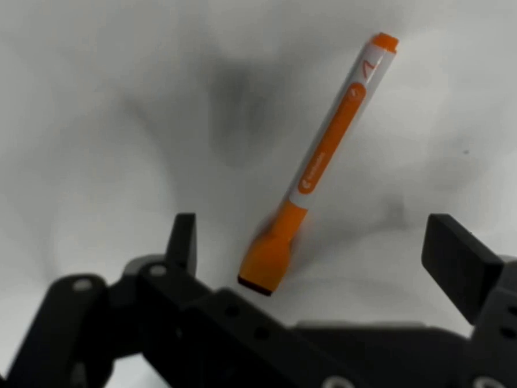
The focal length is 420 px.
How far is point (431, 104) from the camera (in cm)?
16.4
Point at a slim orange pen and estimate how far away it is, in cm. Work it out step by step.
Pixel: (265, 261)
Edge pixels: (252, 288), (390, 35)
Size in the image = sqrt((390 - 252)^2 + (288 - 35)^2) = 288 px
Actual size ≈ 11.3 cm
Depth = focal length * actual size / size in the image = 420 * 11.3 / 288 = 16.5 cm
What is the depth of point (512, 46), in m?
0.154
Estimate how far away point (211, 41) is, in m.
0.165
